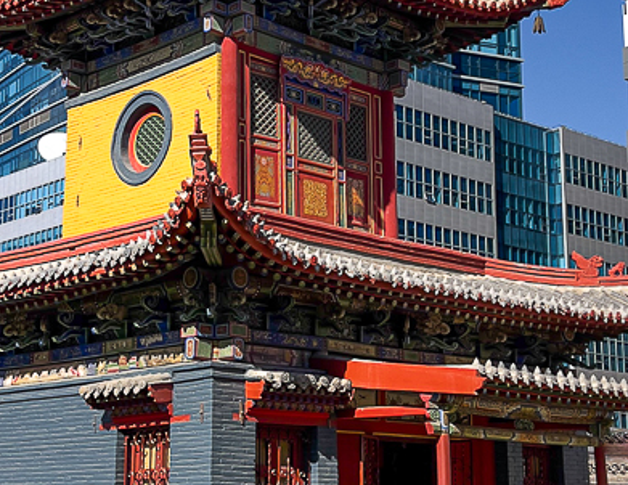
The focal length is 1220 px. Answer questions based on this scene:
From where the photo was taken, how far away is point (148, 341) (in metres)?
16.3

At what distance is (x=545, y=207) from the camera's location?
73006mm

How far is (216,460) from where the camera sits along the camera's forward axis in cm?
1504

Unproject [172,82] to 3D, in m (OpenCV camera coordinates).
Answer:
(-2.17, -2.45, 18.58)

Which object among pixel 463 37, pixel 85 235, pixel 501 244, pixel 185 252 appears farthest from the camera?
pixel 501 244

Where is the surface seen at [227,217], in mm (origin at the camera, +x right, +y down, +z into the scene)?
(-997, -286, 13968)

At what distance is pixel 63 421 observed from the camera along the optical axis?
56.7 ft

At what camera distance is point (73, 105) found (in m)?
20.3

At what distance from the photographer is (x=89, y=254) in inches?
652

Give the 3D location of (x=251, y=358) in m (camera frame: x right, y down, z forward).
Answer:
(-0.81, 1.51, 15.78)

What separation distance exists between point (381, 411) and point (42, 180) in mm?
61969

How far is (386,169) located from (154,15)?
4.55 meters

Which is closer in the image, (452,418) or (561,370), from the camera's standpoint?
(452,418)

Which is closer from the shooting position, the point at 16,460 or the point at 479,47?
the point at 16,460

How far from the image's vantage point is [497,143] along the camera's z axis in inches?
2756

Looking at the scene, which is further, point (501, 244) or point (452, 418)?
point (501, 244)

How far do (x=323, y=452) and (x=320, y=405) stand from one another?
65 centimetres

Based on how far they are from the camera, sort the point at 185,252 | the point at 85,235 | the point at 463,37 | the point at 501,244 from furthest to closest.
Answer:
1. the point at 501,244
2. the point at 463,37
3. the point at 85,235
4. the point at 185,252

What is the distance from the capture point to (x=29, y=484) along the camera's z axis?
17516 mm

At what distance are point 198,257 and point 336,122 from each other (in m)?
5.16

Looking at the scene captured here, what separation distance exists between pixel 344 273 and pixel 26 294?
4337 millimetres

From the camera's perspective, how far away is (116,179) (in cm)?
1922

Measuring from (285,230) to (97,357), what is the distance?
3.20 metres
